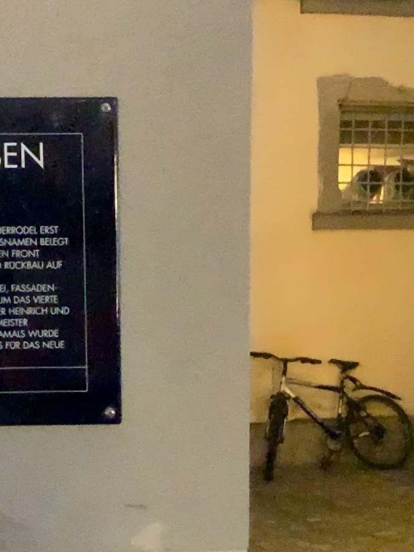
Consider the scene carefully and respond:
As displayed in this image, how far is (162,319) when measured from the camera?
87 centimetres

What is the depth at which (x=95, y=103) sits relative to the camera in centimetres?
86

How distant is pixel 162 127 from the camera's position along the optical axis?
0.87m

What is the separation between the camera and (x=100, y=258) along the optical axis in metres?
0.87

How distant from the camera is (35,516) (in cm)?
87

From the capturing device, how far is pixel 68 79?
86 centimetres

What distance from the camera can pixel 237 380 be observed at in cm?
88

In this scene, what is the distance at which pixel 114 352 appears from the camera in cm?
87
